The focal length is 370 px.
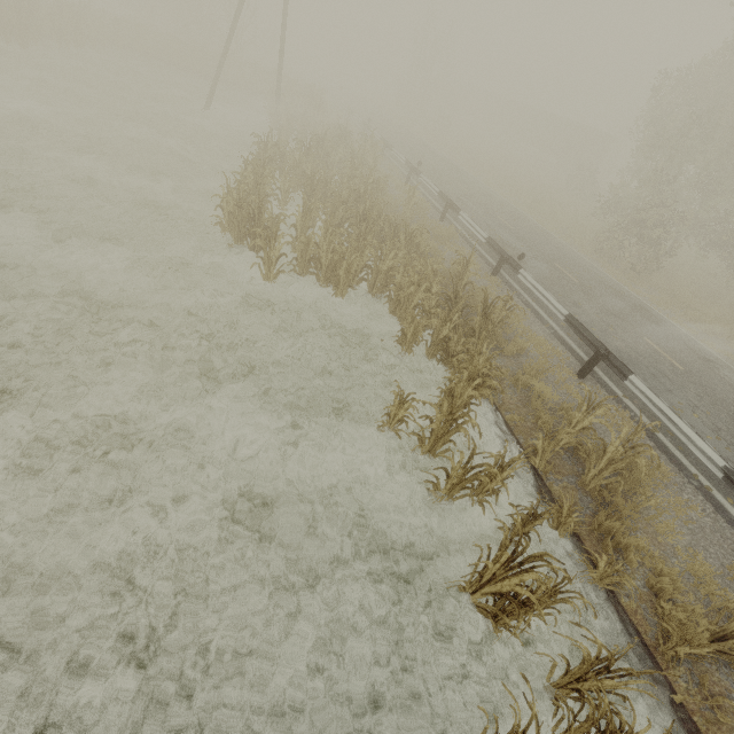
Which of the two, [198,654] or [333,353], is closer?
[198,654]

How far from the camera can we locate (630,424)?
8.36 m

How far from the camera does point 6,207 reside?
8.94m

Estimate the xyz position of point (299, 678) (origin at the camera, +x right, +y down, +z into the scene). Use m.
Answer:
(-0.74, 3.46, 4.07)

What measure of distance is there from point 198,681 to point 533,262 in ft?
52.7

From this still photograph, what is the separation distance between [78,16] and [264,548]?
1346 inches

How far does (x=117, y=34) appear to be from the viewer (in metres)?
26.6

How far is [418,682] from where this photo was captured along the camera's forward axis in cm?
434

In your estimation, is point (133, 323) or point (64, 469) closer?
point (64, 469)

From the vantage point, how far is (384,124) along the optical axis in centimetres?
3362

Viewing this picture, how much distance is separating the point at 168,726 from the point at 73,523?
2515 millimetres

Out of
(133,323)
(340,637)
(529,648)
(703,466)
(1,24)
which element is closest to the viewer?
(340,637)

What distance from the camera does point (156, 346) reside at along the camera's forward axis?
23.2 ft

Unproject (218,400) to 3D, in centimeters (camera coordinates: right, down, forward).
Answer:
(-265, 60, 655)

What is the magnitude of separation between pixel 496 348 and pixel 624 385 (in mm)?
3478

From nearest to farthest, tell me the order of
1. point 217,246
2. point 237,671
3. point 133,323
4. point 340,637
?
point 237,671 → point 340,637 → point 133,323 → point 217,246

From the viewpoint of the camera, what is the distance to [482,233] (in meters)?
14.1

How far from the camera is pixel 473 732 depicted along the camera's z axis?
414 cm

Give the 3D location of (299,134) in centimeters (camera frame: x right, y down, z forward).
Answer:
(-359, -1242, 1962)

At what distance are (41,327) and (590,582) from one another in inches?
392

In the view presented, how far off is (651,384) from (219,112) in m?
25.5

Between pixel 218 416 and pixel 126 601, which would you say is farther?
pixel 218 416

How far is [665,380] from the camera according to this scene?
10273 mm
